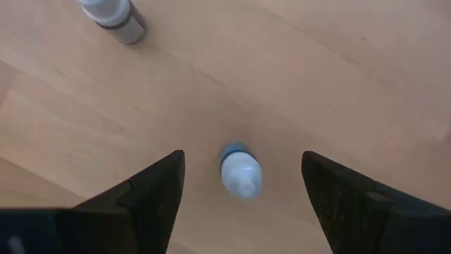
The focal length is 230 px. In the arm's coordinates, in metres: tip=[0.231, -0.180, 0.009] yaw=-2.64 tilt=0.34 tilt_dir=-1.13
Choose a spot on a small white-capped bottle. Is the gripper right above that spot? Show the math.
Small white-capped bottle: at (240, 170)
Going straight down, the gripper lands at: (246, 165)
Error right in the picture ≈ -0.004 m
Error up in the picture ≈ 0.001 m
Picture right, in the arm's axes = (cos(yaw), sin(yaw)) = (cos(-2.64), sin(-2.64)) = (-0.877, -0.481)
Picture up, in the arm's axes = (-sin(yaw), cos(yaw)) = (0.481, -0.877)
Move = error right × picture right + error up × picture up = -0.004 × (-0.877, -0.481) + 0.001 × (0.481, -0.877) = (0.004, 0.001) m
Goal = tip + move = (0.231, -0.180) + (0.004, 0.001) = (0.235, -0.179) m
Length of the move = √(0.004² + 0.001²) = 0.004 m
Lined up (within 0.02 m)? 0.004 < 0.02, so yes
